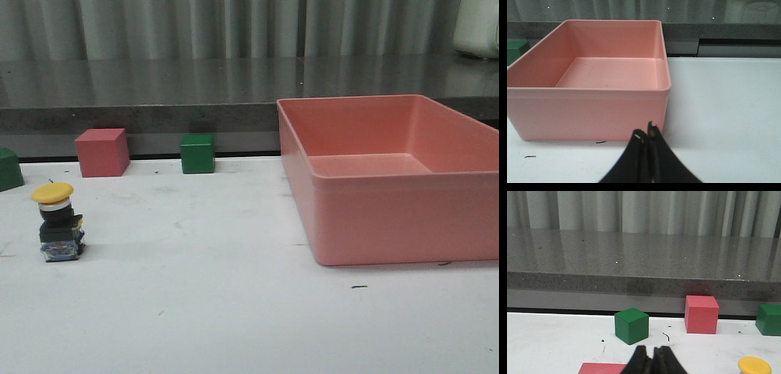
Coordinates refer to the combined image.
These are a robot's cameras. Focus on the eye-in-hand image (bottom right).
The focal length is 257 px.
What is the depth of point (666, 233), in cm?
115.1
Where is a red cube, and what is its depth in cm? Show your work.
Position in the image: (701, 315)
Edges: (701, 333), (702, 295)
Apparent size = √((702 - 701)² + (333 - 295)²) = 38 px
True size ≈ 8.1 cm
Depth = focal length × true size / apparent size = 257 × 8.1 / 38 = 54.8 cm
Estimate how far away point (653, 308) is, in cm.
59.4
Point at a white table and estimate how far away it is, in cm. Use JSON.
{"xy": [540, 348], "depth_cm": 46.2}
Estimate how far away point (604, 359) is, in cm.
43.7
